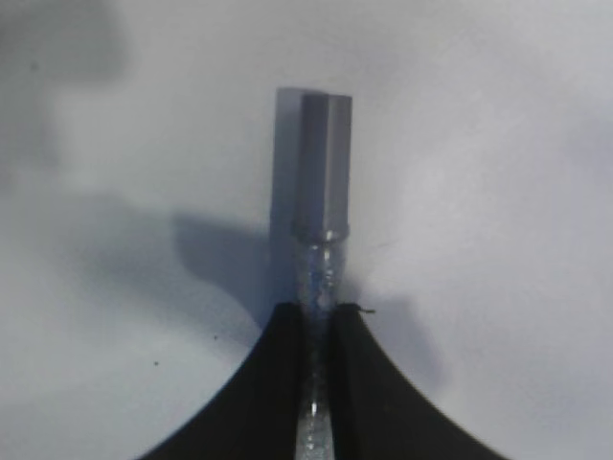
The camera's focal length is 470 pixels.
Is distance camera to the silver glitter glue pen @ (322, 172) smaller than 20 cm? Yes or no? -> Yes.
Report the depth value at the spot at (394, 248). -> About 12.1 cm.
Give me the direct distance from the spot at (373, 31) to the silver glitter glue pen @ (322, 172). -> About 3.5 cm.
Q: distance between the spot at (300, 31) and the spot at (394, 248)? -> About 5.8 cm.
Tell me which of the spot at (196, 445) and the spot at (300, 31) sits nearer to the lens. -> The spot at (196, 445).
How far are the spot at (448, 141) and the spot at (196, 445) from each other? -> About 8.8 cm.
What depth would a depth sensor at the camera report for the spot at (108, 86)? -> About 10.7 cm.
